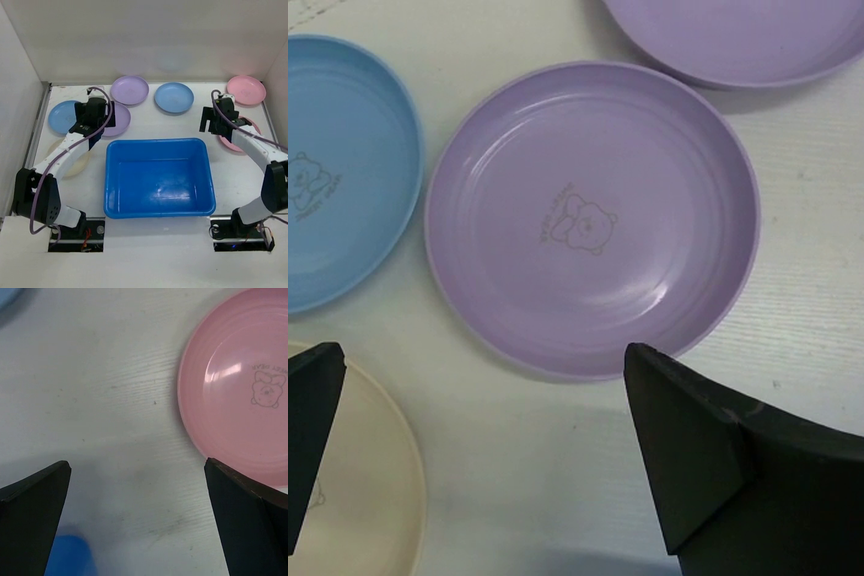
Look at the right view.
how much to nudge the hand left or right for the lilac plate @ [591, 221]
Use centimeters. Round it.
Just about 6 centimeters to the right.
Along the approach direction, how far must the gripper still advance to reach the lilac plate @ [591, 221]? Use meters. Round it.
The lilac plate @ [591, 221] is 0.15 meters ahead.
